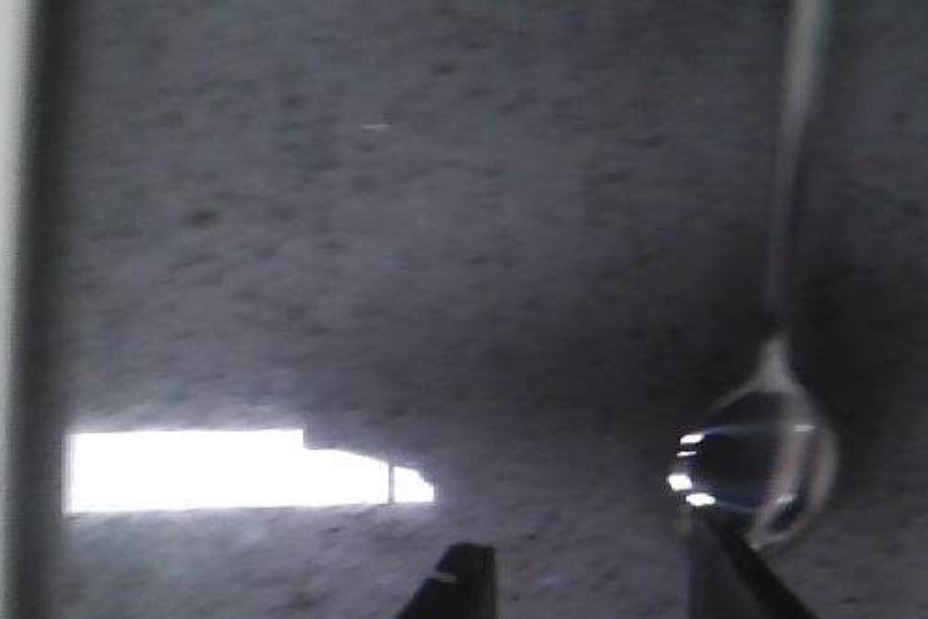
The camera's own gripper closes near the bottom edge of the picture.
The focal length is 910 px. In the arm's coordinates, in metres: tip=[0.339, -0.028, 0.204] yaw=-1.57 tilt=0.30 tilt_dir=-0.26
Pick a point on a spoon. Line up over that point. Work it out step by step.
Spoon: pixel (761, 452)
Where the gripper would land: (566, 467)
Offset right in the image ≈ 0.046 m
Offset up in the image ≈ 0.002 m
Image right, in the arm's axes = (cos(yaw), sin(yaw)) = (cos(-1.57), sin(-1.57)) = (0.001, -1.000)
Image up, in the arm's axes = (-sin(yaw), cos(yaw)) = (1.000, 0.001)
Move = offset right × image right + offset up × image up = 0.046 × (0.001, -1.000) + 0.002 × (1.000, 0.001) = (0.002, -0.046) m
Goal = tip + move = (0.339, -0.028) + (0.002, -0.046) = (0.341, -0.074) m
Distance to move = √(0.002² + (-0.046)²) = 0.046 m
Lined up before the move (within 0.02 m)? 0.046 ≥ 0.02, so no
